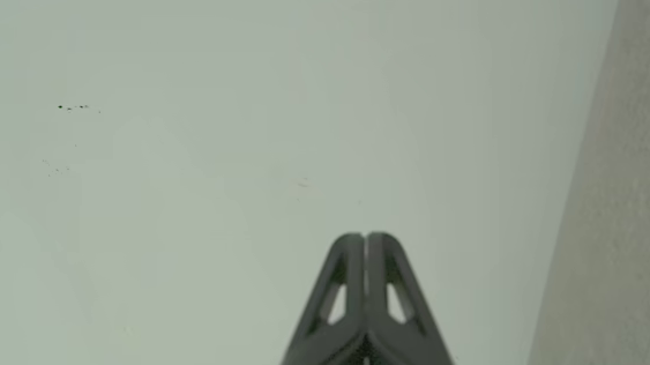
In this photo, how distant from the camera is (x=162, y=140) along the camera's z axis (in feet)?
2.201

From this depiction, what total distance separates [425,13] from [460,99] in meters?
0.100

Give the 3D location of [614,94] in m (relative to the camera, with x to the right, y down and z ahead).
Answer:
(0.189, -0.058, 0.363)

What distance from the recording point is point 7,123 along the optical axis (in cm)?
66.9

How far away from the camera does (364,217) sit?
70.3 cm

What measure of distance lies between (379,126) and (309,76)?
94mm

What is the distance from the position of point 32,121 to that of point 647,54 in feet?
2.048

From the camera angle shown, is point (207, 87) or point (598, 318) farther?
point (207, 87)

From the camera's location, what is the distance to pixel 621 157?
0.338 m

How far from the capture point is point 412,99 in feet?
2.026

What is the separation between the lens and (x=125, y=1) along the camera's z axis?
1.940 feet

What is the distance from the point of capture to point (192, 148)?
0.674m

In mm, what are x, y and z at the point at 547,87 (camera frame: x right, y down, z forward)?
(234, -101, 590)

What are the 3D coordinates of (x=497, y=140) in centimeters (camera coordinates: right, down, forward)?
(19.2, -4.8, 63.0)

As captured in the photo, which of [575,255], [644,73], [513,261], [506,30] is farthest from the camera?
[513,261]

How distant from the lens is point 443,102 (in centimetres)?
61.4

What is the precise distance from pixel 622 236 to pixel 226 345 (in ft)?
2.098

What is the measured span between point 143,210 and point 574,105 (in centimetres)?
52.2

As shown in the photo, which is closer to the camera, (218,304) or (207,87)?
(207,87)

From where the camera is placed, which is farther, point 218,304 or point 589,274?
point 218,304

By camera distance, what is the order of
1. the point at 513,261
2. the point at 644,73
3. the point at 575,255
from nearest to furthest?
the point at 644,73
the point at 575,255
the point at 513,261

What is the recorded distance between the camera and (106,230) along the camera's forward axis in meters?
0.738

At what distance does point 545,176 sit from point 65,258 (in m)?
0.622
